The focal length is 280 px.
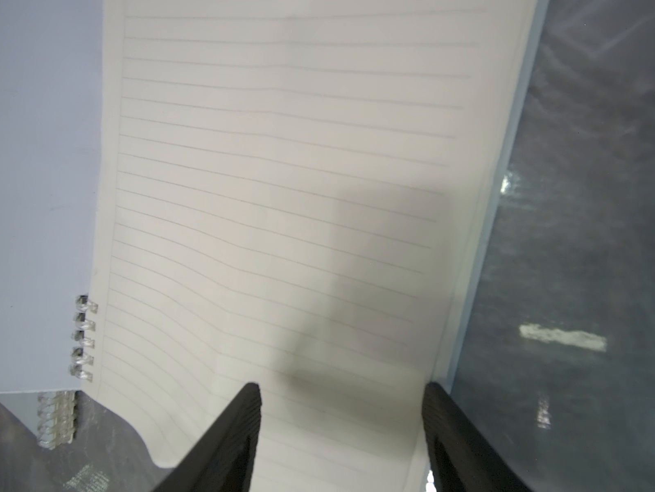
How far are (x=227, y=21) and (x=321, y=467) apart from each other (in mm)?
187

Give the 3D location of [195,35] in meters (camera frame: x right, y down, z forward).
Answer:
(-0.059, -0.088, 0.127)

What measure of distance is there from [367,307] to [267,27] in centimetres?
11.3

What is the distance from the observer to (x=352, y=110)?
10.2 cm

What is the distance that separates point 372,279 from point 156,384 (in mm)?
136

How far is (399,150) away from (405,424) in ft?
0.329

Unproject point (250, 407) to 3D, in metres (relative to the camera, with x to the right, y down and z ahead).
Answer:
(-0.024, 0.047, 0.088)

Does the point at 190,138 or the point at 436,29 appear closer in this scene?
the point at 436,29

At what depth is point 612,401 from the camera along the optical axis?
0.084m

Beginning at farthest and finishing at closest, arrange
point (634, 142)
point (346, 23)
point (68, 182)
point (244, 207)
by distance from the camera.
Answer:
1. point (68, 182)
2. point (244, 207)
3. point (346, 23)
4. point (634, 142)

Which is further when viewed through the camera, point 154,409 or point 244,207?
point 154,409

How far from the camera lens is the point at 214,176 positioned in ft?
0.425

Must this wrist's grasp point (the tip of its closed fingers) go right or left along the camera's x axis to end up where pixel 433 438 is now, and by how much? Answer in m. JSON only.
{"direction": "right", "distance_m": 0.027}

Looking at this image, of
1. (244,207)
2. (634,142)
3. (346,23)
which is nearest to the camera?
(634,142)

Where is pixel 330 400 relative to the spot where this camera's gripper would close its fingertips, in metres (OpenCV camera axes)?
(-0.004, 0.014, 0.026)

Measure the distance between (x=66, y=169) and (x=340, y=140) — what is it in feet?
0.509

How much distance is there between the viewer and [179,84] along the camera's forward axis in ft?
0.435

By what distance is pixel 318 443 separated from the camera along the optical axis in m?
0.126

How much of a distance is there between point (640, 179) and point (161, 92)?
0.623 feet

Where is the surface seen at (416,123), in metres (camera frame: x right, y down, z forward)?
(0.032, -0.040, 0.095)

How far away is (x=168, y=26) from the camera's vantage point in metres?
0.132

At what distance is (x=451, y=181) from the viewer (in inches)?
3.70

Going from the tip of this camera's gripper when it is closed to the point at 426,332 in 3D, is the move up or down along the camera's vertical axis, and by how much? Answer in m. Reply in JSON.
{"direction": "up", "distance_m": 0.019}

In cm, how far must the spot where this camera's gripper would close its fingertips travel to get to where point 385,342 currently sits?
2.6

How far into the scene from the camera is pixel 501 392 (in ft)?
0.316

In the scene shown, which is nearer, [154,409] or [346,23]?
[346,23]

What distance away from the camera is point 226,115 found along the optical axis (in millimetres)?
123
